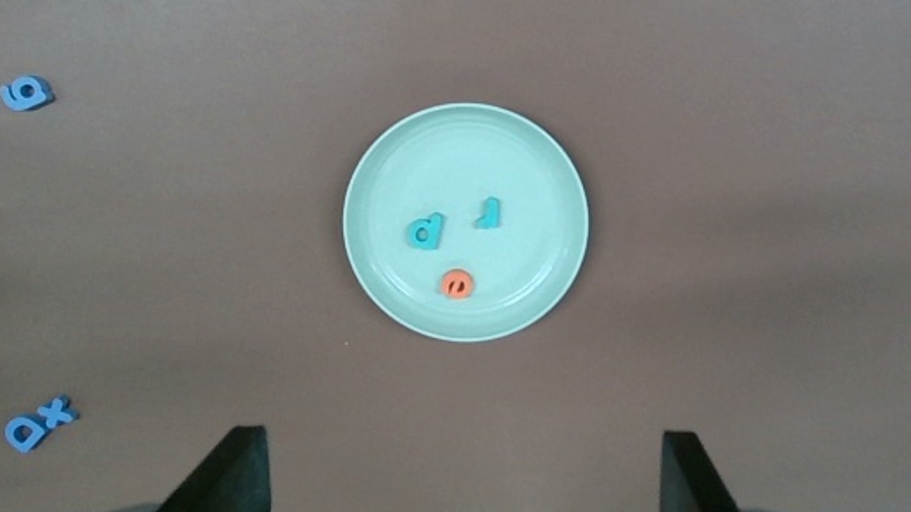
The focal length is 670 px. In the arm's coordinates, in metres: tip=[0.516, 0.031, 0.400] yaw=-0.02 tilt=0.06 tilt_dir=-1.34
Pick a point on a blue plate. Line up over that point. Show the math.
Blue plate: pixel (466, 200)
Where the gripper would land: (490, 193)
Gap right in the image ≈ -0.020 m
Gap up in the image ≈ -0.005 m
Image right, in the arm's axes = (cos(yaw), sin(yaw)) = (cos(-0.02), sin(-0.02)) = (1.000, -0.020)
Image up, in the arm's axes = (-sin(yaw), cos(yaw)) = (0.020, 1.000)
Move = gap right · image right + gap up · image up = -0.020 · (1.000, -0.020) + (-0.005) · (0.020, 1.000) = (-0.020, -0.005) m
Goal = tip + move = (0.516, 0.031) + (-0.020, -0.005) = (0.496, 0.026) m
Length of the move = √((-0.020)² + (-0.005)²) = 0.021 m
Lined up already (within 0.02 m)? 0.021 ≥ 0.02, so no
